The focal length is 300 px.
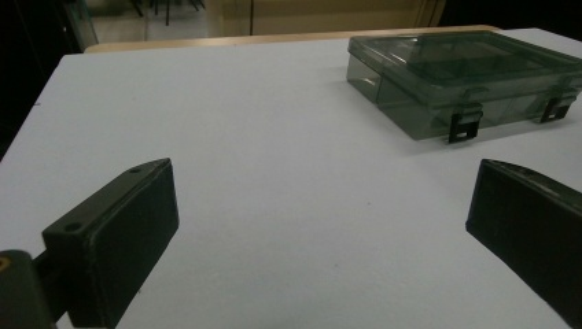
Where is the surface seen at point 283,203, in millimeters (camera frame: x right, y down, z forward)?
(-4, 26, 190)

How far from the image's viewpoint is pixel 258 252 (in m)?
0.162

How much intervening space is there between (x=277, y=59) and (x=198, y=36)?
8.429 ft

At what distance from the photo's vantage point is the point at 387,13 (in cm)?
171.1

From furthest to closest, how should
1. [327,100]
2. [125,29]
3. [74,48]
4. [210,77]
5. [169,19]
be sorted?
[169,19]
[125,29]
[74,48]
[210,77]
[327,100]

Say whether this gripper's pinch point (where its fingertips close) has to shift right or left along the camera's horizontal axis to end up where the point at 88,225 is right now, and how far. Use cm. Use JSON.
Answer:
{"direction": "left", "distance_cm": 4.9}

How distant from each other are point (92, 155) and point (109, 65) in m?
0.169

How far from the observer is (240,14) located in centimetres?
148.5

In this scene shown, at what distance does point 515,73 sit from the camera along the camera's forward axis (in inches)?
9.83

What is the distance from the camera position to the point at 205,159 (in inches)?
8.58

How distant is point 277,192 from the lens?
0.197 m

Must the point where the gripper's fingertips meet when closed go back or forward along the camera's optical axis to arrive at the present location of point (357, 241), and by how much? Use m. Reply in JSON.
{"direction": "forward", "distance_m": 0.058}

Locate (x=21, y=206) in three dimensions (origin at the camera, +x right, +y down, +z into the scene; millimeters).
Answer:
(-160, 26, 176)

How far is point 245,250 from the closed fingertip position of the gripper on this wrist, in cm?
7.4

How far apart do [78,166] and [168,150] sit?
0.195 ft

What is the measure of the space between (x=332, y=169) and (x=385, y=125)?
0.085 m

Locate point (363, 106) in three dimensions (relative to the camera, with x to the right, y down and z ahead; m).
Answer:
(0.073, -0.057, 0.295)

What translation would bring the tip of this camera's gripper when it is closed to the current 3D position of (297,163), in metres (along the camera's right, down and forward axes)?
(-0.005, -0.007, 0.108)

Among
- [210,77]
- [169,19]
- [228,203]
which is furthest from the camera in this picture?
[169,19]

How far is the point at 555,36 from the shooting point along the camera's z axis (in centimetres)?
54.5

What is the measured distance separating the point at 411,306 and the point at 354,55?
0.801 ft

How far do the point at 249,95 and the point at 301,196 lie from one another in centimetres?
14.7

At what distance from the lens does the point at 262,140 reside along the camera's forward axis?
242 millimetres

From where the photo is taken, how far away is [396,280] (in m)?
0.154

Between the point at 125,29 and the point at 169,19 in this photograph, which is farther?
the point at 169,19

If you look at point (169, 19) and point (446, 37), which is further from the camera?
point (169, 19)
